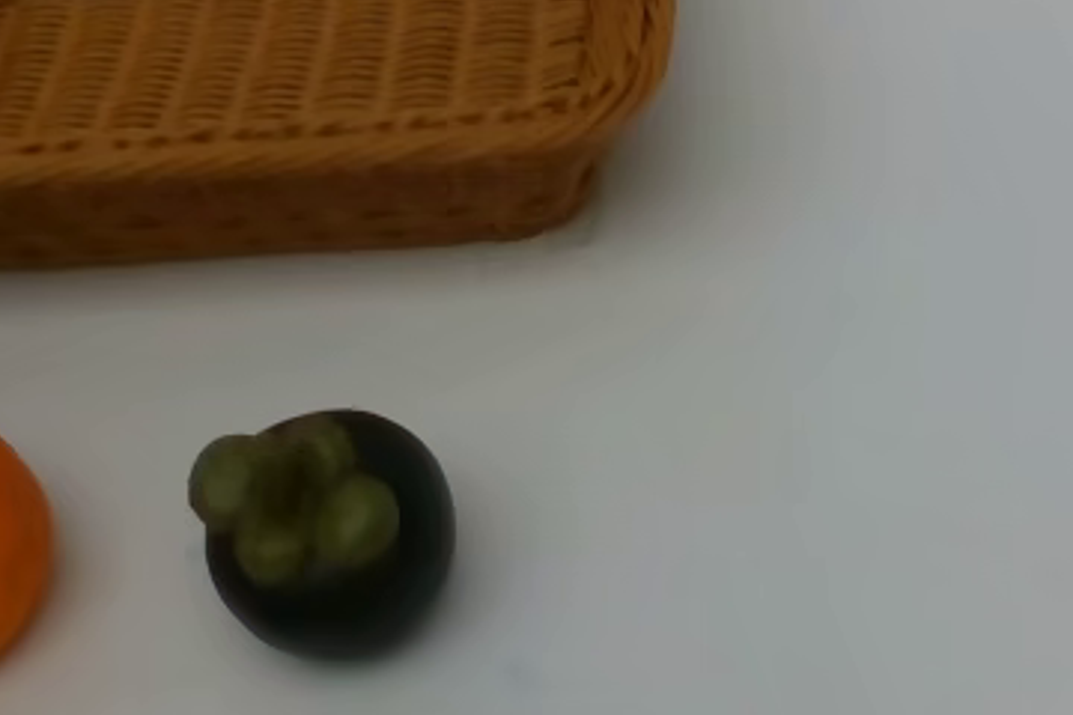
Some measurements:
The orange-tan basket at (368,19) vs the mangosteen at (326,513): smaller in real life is the mangosteen.
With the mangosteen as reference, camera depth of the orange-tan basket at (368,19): farther.
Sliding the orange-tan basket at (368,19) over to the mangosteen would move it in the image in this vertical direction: down.
